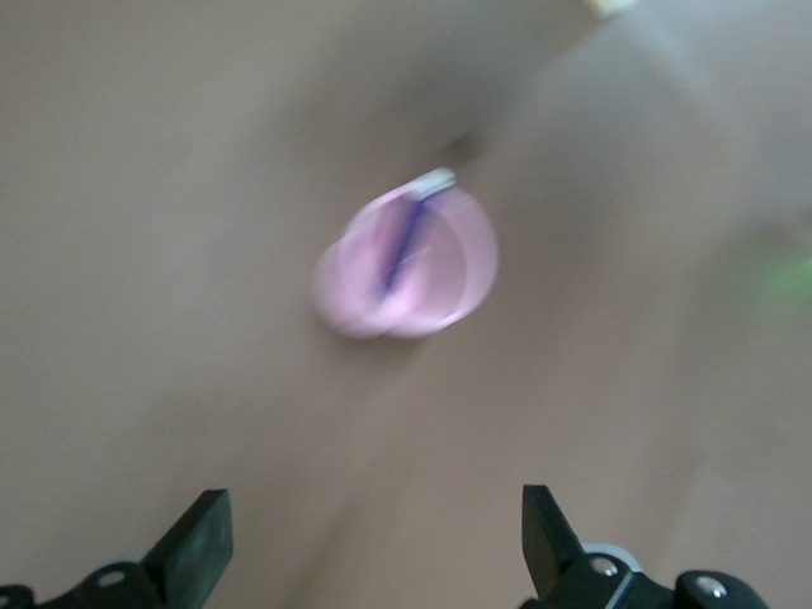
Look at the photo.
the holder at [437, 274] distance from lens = 16 inches
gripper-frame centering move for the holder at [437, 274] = 1 inch right, 3 inches up
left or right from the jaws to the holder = right
